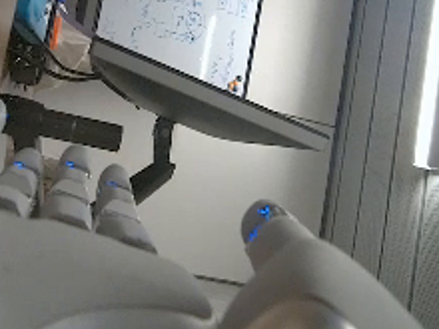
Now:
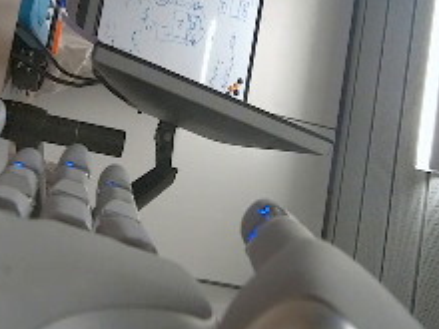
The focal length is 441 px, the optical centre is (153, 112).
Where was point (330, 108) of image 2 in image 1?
[329, 106]
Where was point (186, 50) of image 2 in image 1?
[185, 47]
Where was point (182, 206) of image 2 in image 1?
[180, 202]
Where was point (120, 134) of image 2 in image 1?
[117, 129]
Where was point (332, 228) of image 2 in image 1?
[330, 227]
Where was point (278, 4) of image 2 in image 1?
[277, 1]
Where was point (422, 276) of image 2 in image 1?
[419, 274]
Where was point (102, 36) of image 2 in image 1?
[101, 32]
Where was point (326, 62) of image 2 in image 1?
[325, 60]
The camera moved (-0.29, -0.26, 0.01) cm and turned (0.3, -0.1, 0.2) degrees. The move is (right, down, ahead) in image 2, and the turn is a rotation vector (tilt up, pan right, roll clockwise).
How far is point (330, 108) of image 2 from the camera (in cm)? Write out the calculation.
Match in image 1: (329, 106)
Lens distortion: small
With the camera's turn undone = (329, 106) rotated by (-0.3, 0.1, -0.2) degrees = (330, 108)
Disparity in x = 330 - 330 = 0 px, too small to triangulate
Depth ≈ 244.0 cm
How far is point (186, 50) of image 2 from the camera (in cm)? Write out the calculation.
Match in image 1: (185, 47)
Lens distortion: small, but non-square pixels can throw off triangulation
Depth ≈ 206.8 cm
